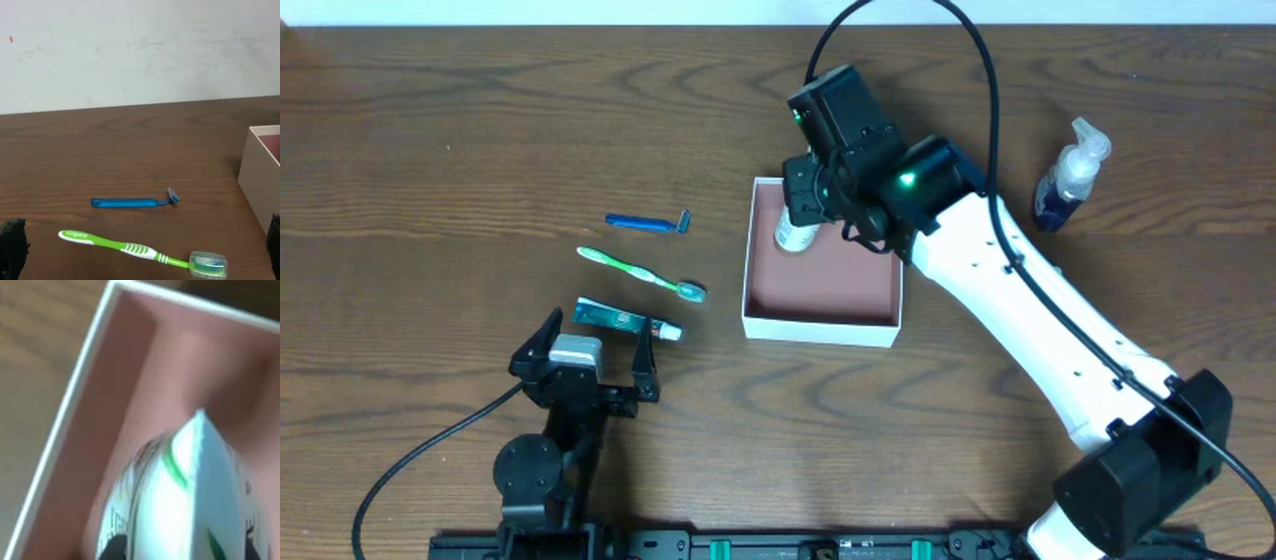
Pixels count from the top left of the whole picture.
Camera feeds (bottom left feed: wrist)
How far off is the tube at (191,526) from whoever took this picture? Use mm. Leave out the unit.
73
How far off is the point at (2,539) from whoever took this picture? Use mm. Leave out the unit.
329
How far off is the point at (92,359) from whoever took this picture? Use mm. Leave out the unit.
226
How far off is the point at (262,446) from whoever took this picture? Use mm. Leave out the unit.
299
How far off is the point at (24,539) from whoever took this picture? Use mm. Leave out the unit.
229
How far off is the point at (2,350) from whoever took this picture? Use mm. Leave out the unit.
333
